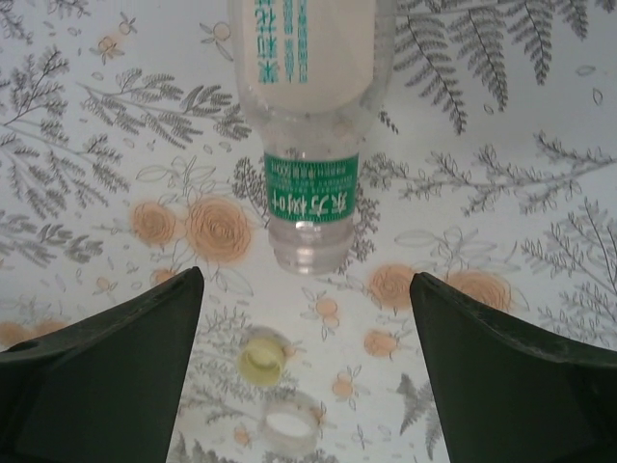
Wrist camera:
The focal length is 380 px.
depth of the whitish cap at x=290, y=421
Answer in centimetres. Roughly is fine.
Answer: Roughly 26 cm
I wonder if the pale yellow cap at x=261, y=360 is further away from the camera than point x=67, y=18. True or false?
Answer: True
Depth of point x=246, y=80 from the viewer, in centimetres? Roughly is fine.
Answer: Roughly 13 cm
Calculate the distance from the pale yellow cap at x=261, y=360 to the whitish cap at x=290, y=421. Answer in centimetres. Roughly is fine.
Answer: Roughly 6 cm
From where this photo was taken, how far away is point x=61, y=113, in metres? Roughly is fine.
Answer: Roughly 0.21 m
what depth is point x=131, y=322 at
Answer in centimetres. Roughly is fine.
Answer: Roughly 9 cm
